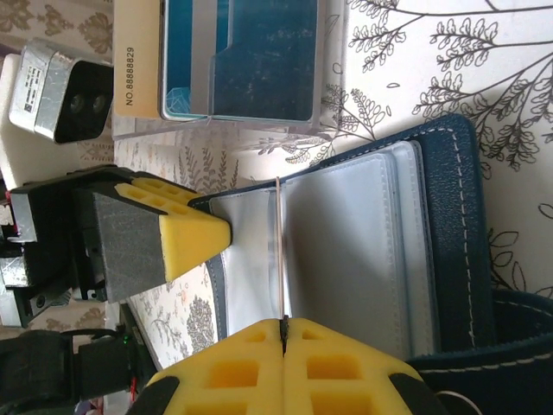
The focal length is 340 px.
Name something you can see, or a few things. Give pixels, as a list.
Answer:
- tan numbered card (134,52)

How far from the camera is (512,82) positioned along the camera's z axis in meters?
0.081

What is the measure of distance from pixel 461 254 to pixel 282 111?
0.279 ft

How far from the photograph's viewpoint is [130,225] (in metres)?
0.161

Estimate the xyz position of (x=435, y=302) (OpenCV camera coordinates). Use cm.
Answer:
(4.2, 2.5, 8.9)

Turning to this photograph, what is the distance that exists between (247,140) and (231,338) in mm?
131

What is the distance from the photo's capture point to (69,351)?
0.376m

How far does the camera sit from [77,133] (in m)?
0.171

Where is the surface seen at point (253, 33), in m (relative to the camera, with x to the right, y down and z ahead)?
(-0.010, -0.070, 0.134)

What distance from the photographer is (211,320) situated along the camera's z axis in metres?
0.235

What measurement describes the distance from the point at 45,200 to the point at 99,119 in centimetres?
5.6

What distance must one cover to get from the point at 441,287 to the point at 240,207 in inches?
3.92

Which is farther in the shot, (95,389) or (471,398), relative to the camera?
(95,389)

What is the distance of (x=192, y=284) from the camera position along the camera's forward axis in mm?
267

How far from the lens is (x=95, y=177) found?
0.184m

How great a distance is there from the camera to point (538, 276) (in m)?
0.077

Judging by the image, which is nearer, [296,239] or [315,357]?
[315,357]

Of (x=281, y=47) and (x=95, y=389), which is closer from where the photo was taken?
(x=281, y=47)
